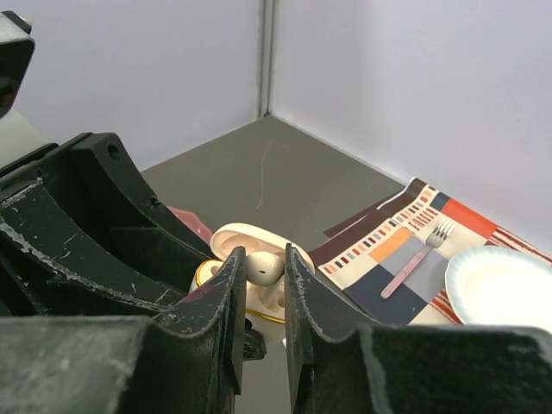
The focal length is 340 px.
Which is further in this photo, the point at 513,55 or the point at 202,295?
the point at 513,55

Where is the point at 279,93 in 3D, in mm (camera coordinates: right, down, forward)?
(8, -298, 866)

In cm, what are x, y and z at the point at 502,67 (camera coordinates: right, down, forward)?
(35.3, -22.2, 52.1)

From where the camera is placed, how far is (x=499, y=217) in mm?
622

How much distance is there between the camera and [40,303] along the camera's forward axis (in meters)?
0.126

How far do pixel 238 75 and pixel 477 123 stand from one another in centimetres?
51.7

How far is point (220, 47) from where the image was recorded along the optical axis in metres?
0.722

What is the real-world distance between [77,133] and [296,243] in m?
0.430

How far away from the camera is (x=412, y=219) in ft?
2.027

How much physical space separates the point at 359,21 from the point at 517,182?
0.410 m

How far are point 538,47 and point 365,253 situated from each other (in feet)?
1.278

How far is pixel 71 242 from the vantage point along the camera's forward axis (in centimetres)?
12.5

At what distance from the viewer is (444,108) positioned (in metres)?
0.607

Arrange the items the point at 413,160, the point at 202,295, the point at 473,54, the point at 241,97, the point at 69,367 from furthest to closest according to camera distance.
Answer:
the point at 241,97, the point at 413,160, the point at 473,54, the point at 202,295, the point at 69,367

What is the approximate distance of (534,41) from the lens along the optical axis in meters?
0.482

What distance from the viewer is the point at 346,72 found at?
2.326 feet

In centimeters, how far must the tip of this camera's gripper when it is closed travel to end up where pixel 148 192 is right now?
7.1

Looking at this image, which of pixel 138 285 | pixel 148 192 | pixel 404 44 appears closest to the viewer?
pixel 138 285

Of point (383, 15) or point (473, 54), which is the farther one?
point (383, 15)

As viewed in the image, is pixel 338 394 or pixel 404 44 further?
pixel 404 44

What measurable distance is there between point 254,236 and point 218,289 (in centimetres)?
6.4

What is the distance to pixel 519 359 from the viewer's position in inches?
1.27

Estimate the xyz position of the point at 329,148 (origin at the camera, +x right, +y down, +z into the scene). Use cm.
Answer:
(12.6, -14.2, 78.5)

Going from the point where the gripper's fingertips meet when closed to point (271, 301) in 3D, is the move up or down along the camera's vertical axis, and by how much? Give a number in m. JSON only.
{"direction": "down", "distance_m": 0.022}

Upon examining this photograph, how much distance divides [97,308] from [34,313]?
2.3 cm

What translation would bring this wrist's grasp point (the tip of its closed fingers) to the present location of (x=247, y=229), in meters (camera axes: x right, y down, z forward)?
(-0.010, -0.011, 0.011)

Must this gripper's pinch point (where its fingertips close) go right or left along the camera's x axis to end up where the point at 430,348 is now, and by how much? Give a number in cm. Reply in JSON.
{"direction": "right", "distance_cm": 1.9}
